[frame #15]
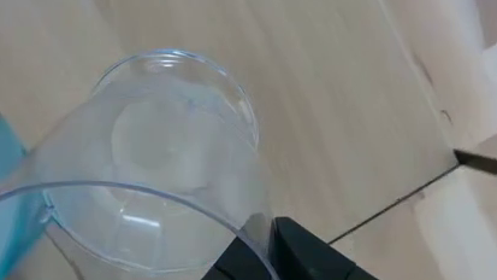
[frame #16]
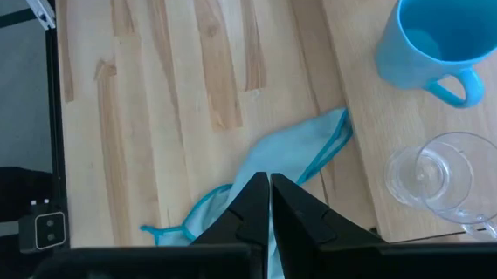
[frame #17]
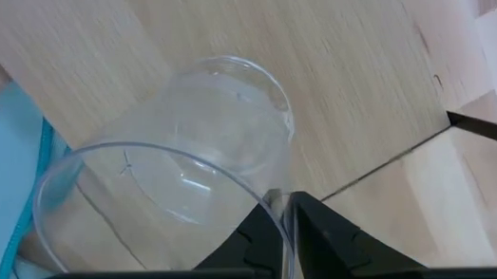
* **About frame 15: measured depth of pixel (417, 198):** 10.5 in
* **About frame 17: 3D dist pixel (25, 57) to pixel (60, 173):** 3.6 in
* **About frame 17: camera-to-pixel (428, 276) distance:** 1.4 in
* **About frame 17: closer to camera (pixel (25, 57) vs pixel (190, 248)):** pixel (25, 57)
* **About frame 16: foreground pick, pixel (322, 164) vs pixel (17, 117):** pixel (322, 164)
